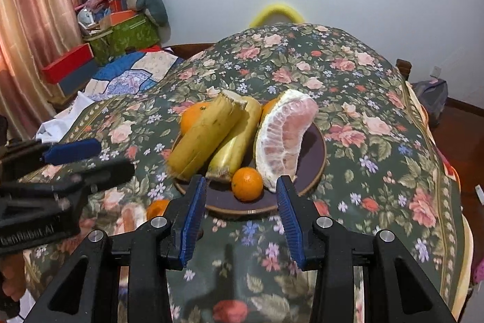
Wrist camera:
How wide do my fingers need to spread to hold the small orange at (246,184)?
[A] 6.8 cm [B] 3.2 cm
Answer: B
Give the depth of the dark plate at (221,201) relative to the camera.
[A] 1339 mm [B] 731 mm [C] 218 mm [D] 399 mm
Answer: C
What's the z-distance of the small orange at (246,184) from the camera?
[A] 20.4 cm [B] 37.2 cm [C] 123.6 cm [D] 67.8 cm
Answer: A
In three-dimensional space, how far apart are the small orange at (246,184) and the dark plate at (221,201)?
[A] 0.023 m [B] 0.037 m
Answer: B
